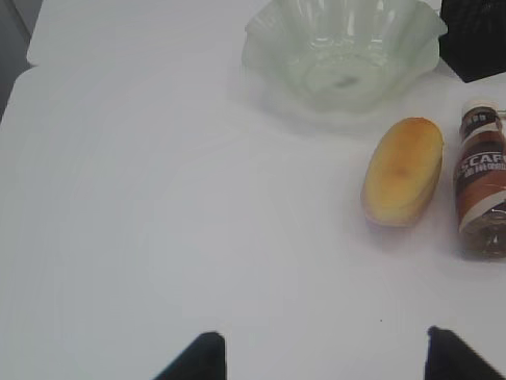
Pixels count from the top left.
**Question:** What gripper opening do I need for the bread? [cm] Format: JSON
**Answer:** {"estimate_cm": 5.9}

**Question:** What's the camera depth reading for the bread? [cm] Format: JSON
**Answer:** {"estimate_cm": 40.5}

